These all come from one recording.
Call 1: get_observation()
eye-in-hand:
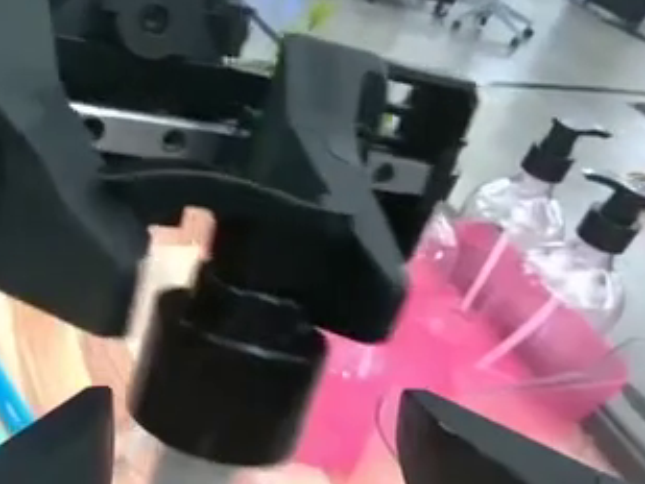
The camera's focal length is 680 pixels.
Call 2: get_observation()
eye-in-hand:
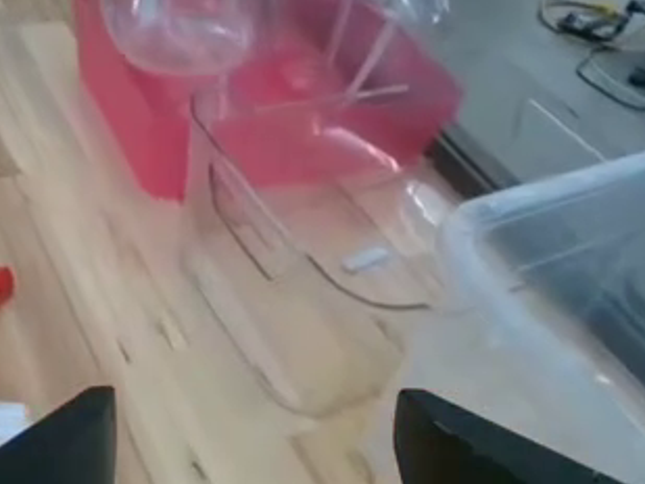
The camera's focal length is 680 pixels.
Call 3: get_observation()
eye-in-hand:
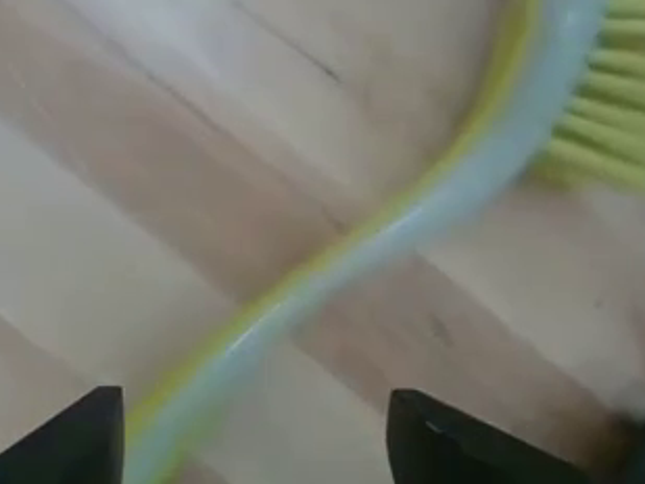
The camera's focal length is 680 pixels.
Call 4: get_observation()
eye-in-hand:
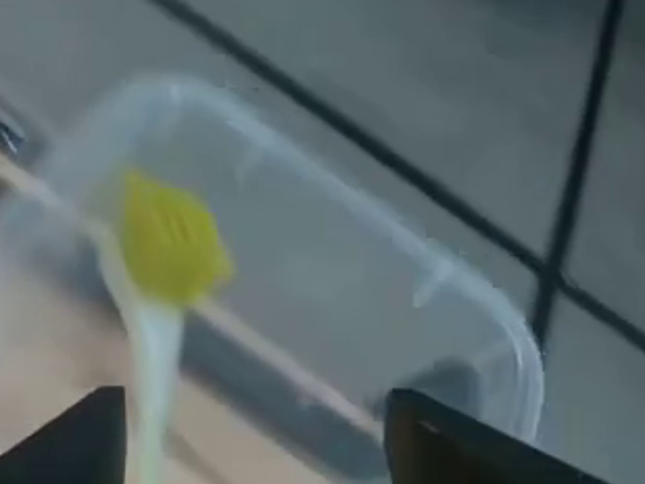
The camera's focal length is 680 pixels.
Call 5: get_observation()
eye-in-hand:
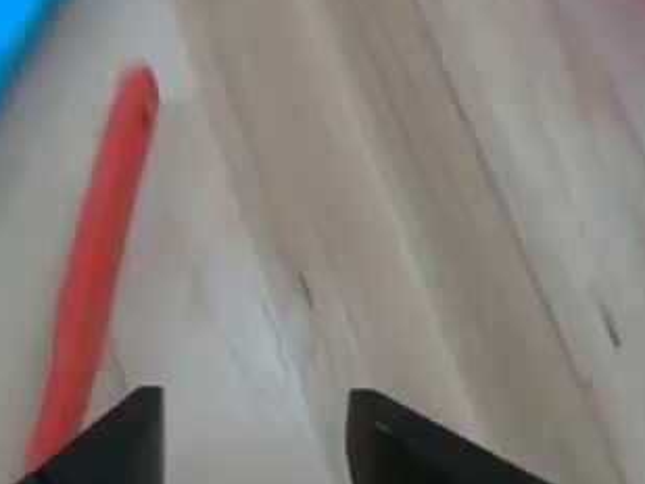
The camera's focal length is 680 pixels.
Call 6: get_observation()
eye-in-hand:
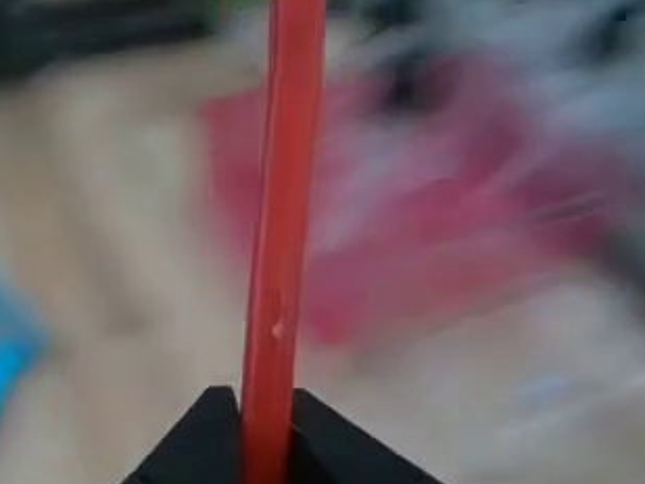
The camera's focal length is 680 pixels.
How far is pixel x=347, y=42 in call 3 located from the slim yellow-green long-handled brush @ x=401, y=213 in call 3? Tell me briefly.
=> Just about 51 millimetres.
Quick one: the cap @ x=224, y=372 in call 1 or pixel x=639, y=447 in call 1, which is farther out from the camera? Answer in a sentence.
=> That would be pixel x=639, y=447 in call 1.
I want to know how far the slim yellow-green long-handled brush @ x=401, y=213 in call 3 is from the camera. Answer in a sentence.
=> The depth is 194 millimetres.
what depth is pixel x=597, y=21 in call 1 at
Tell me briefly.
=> Estimated at 5615 millimetres.
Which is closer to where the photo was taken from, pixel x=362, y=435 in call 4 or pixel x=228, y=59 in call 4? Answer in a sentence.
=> That's pixel x=362, y=435 in call 4.
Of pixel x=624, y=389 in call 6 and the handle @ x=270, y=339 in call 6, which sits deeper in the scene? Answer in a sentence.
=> Pixel x=624, y=389 in call 6 is the more distant one.
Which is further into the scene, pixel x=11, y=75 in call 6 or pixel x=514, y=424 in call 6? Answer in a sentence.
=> It would be pixel x=11, y=75 in call 6.
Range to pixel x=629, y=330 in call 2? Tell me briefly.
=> 479 millimetres, roughly.
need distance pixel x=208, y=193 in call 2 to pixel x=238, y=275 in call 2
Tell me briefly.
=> Around 75 millimetres, point to point.
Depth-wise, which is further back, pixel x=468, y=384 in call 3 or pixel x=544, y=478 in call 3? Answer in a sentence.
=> Pixel x=468, y=384 in call 3 is farther.
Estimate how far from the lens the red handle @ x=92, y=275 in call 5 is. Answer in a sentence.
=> I'd estimate 171 millimetres.
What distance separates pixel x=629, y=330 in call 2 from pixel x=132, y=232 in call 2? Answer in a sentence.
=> That's roughly 328 millimetres.
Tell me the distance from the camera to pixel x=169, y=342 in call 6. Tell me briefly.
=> About 404 millimetres from the camera.
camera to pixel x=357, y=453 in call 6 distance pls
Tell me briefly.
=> Roughly 81 millimetres from the viewpoint.
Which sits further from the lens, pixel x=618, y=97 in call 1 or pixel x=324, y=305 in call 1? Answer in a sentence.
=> That's pixel x=618, y=97 in call 1.
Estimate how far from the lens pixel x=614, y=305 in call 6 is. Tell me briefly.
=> Depth: 504 millimetres.
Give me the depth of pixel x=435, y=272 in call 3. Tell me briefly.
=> Maybe 211 millimetres.
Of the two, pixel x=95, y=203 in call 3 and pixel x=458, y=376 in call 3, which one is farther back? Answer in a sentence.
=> Pixel x=458, y=376 in call 3 sits farther back.
